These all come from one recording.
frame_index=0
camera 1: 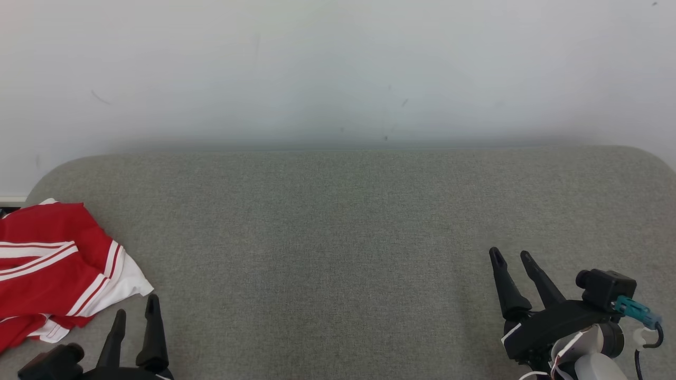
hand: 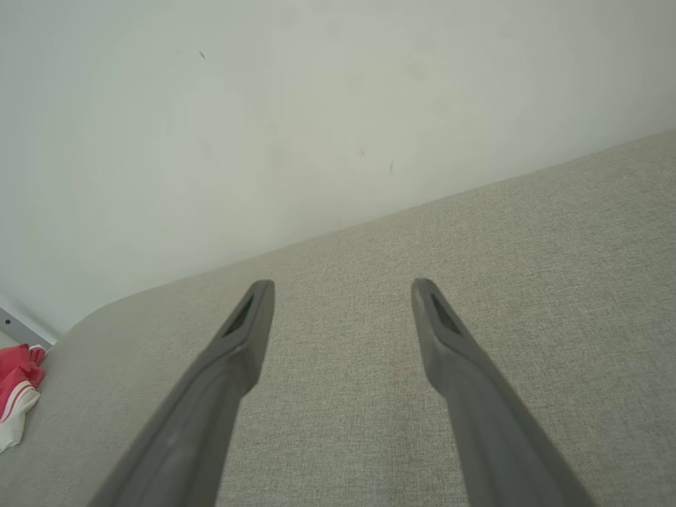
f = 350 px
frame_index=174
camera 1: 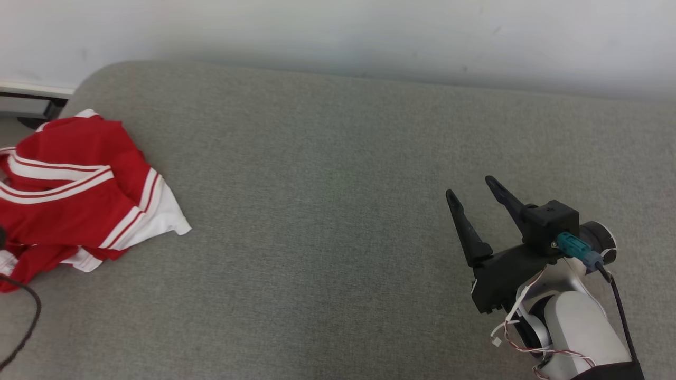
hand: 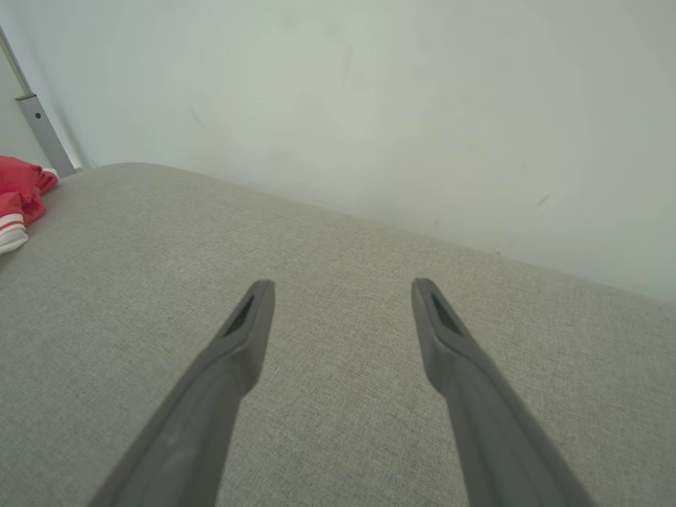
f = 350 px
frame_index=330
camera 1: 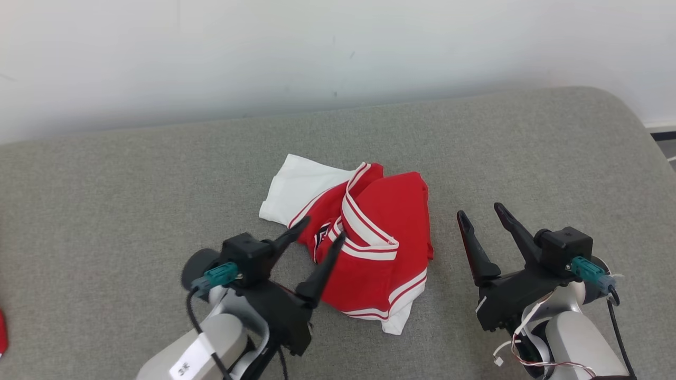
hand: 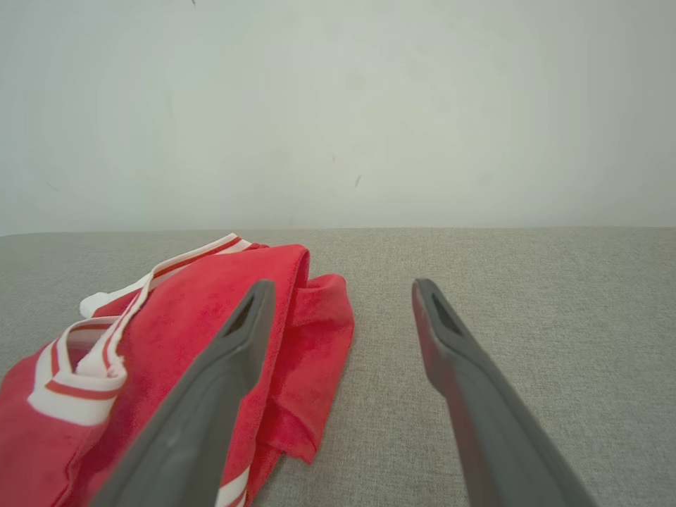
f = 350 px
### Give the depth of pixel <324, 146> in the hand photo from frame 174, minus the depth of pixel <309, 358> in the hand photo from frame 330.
12.4 in.

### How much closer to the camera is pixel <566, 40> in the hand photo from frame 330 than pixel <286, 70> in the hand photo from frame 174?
4.3 in.

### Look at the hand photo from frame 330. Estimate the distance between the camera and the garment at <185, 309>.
6.7 in.

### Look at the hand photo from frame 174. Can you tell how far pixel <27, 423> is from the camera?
7.2 in.

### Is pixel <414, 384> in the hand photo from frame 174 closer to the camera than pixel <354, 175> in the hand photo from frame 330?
Yes.

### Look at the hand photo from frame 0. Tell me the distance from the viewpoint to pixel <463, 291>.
9.4 in.

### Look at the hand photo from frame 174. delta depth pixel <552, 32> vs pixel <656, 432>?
6.2 in.

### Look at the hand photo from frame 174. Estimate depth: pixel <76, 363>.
8.3 in.

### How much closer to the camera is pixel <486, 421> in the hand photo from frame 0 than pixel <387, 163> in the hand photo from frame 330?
16.6 in.

